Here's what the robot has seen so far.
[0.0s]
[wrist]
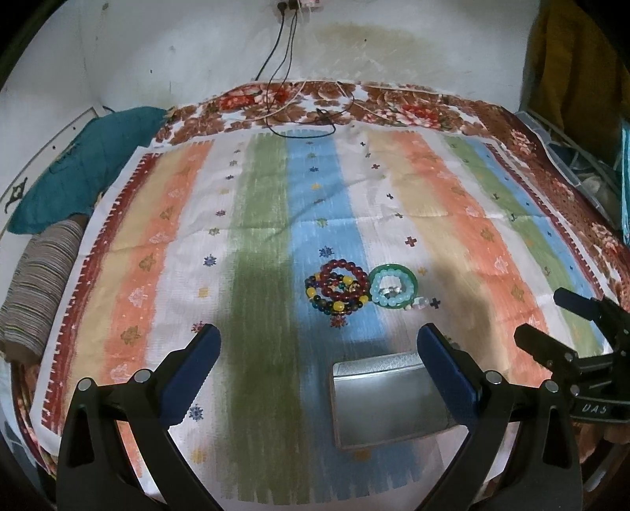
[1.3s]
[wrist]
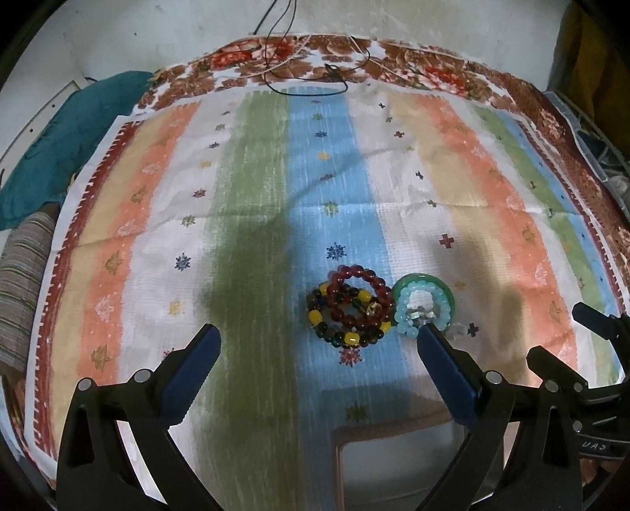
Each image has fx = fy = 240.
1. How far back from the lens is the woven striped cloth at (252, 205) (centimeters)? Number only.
30.3
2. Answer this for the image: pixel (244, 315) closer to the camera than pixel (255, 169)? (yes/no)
yes
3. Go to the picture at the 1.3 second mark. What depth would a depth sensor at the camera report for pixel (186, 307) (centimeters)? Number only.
23.5
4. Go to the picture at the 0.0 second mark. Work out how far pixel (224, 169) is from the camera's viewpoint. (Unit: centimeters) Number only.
51.4
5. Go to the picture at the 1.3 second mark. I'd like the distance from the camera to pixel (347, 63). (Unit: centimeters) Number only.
52.6
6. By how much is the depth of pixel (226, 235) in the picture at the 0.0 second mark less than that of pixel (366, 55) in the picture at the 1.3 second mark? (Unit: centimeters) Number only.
14.4
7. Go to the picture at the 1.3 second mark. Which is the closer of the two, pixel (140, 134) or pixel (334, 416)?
pixel (334, 416)
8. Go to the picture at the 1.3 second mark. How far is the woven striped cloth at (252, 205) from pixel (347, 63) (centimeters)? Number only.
57.0
